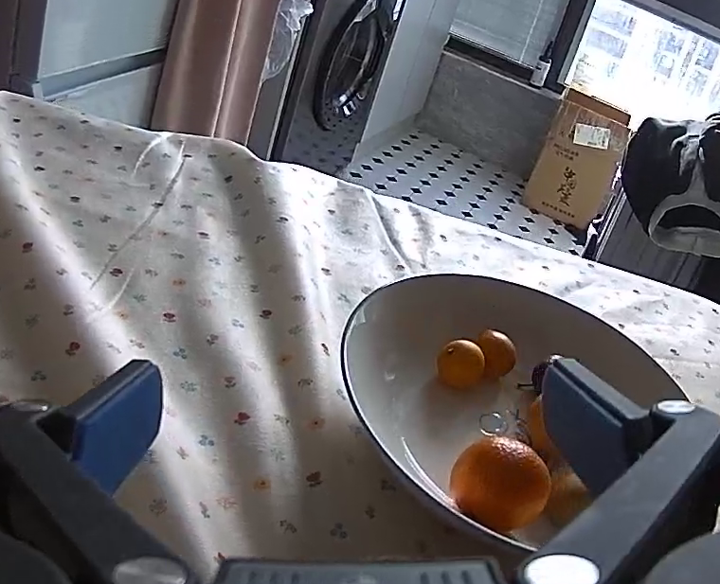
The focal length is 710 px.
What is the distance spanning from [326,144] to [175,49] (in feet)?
2.94

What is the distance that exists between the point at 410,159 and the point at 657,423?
259.1 centimetres

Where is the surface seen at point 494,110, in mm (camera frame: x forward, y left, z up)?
(2779, -551, 736)

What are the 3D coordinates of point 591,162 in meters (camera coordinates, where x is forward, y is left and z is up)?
(2.417, -0.838, 0.454)

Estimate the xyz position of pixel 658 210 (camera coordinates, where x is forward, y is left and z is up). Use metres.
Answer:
(1.227, -0.559, 0.141)

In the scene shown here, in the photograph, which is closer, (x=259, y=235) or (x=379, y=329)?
(x=379, y=329)

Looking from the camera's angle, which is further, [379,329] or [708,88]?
[708,88]

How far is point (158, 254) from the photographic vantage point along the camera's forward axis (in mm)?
409

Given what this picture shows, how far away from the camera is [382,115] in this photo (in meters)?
2.46

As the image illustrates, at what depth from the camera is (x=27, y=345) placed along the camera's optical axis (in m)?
0.31

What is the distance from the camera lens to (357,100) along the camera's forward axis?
2.12m

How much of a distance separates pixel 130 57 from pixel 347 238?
0.80 meters

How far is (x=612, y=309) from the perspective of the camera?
523 mm

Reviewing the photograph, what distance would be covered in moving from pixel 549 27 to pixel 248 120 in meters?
1.79

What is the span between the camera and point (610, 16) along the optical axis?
258.2cm

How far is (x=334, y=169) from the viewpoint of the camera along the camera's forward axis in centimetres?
220.1

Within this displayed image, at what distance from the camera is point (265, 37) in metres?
1.32

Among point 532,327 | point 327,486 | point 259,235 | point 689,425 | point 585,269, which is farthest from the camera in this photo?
point 585,269

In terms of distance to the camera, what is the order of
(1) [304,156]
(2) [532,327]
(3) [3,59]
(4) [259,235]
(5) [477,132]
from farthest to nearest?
(5) [477,132] > (1) [304,156] > (3) [3,59] > (4) [259,235] > (2) [532,327]

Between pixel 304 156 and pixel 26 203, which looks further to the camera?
pixel 304 156

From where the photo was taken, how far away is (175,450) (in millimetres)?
285

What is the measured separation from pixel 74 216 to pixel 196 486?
216mm

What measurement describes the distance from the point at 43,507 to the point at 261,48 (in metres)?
1.36
